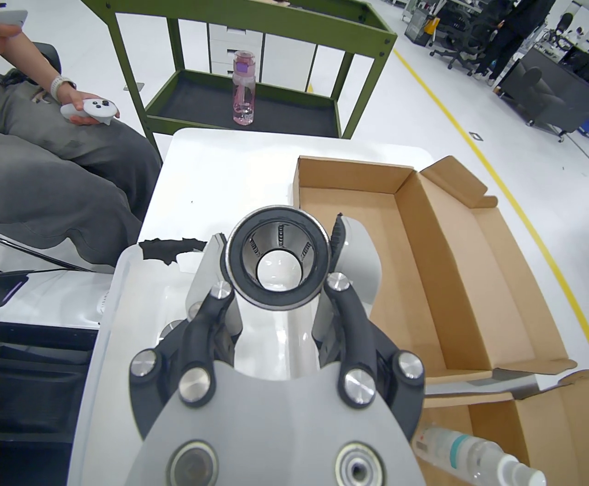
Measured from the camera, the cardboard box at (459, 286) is 28.0 cm away.
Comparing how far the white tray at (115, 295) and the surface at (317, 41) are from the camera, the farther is the surface at (317, 41).
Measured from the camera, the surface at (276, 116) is 84.0 cm away.
